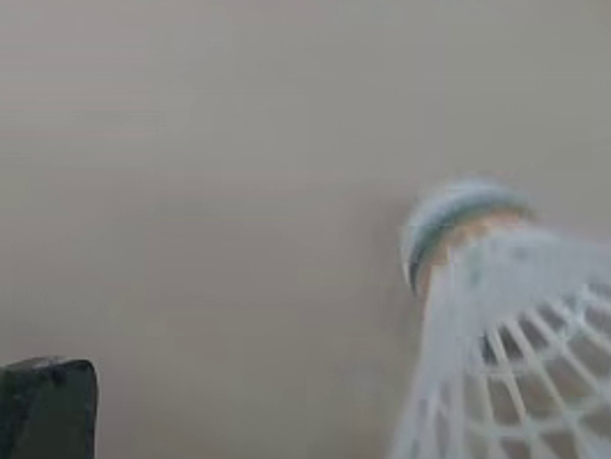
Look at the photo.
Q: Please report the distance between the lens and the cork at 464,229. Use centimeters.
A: 17.5 cm
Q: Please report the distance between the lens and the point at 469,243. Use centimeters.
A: 17.2 cm
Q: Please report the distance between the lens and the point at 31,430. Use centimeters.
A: 7.6 cm
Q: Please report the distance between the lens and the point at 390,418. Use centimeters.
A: 15.7 cm
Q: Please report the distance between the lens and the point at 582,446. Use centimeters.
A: 14.6 cm
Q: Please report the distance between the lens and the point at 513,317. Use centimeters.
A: 16.5 cm
